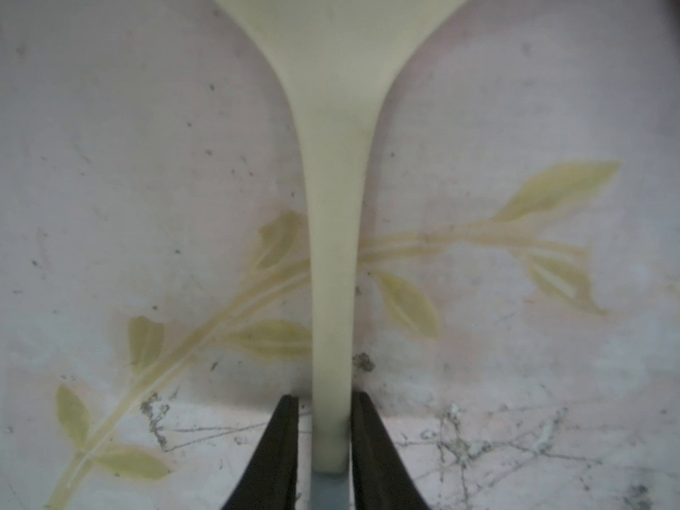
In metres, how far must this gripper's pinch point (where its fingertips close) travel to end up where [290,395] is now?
0.012

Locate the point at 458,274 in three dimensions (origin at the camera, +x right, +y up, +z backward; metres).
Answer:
(0.034, -0.005, -0.084)

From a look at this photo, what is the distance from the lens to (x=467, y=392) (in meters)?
0.096

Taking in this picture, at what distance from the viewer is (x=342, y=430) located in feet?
0.277

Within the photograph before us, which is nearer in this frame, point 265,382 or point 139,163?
point 139,163

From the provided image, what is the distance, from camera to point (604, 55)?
68 mm

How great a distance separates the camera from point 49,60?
6.7 cm

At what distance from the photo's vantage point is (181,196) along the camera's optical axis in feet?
0.254

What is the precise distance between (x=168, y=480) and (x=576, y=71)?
178 mm

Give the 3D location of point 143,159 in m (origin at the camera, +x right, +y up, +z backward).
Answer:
(-0.054, 0.024, -0.074)

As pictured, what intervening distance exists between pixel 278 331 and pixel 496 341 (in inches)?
2.63

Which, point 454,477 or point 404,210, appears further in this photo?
point 454,477

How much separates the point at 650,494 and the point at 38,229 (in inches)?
8.55

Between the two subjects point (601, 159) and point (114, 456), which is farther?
point (114, 456)

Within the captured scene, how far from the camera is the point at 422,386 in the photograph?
95 mm

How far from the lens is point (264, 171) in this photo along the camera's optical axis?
7.5 centimetres

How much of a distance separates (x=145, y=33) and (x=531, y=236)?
11.0 centimetres

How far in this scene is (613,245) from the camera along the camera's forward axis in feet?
0.267

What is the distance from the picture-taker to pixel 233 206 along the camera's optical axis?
7.8 cm

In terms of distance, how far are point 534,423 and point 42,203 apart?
0.544ft

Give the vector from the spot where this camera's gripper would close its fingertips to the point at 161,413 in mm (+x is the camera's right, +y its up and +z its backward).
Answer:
(-58, -5, -4)

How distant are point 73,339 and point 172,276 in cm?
4.4

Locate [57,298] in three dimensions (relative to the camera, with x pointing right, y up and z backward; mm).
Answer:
(-91, -13, -87)

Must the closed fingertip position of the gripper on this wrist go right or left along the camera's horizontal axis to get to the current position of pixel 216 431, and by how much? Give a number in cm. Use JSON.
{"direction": "left", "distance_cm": 3.9}

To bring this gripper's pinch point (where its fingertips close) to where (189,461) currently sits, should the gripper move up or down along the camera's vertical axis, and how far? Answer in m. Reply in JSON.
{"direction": "down", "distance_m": 0.025}
